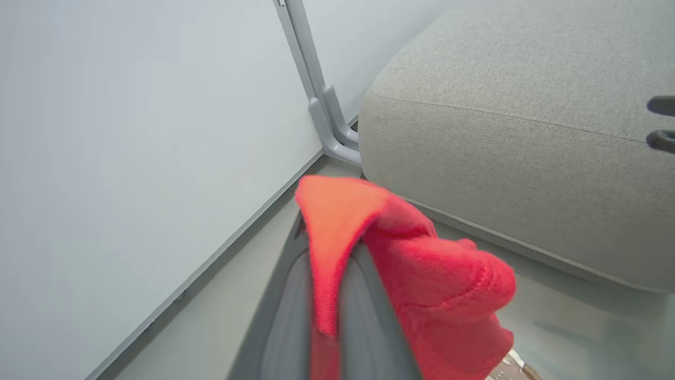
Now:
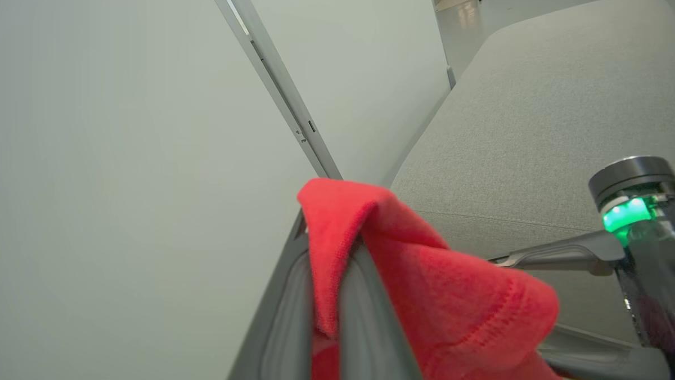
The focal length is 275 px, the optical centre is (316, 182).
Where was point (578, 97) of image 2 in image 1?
[611, 2]
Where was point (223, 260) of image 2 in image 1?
[164, 127]
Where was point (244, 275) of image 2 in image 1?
[191, 151]
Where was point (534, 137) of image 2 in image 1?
[554, 33]
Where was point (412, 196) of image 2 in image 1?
[399, 84]
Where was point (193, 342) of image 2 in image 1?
[122, 213]
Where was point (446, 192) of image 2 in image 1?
[440, 81]
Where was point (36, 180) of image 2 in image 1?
out of view
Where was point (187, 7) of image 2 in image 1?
out of view
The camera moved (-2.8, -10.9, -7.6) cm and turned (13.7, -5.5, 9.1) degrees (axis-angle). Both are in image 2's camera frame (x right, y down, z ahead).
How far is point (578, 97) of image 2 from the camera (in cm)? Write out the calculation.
Same point in image 1: (611, 2)
Lens distortion: too large to triangulate
Depth by eye ≈ 52.6 cm
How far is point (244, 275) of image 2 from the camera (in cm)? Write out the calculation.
Same point in image 1: (191, 151)
Lens distortion: small
With the camera's turn undone = (191, 151) rotated by (-13.7, 5.5, -9.1) degrees = (223, 234)
Shift in y = 234 - 275 = -41 px
Pixels from centre = 234 - 182 = 52 px
Depth = (focal length · move down - pixels from centre · move ahead) / shift = (275 · (-10.9) - 52 · (-7.6)) / (-41) = (-2997.5 - (-395.2)) / (-41) = -2602.3 / (-41) = 63.5 cm
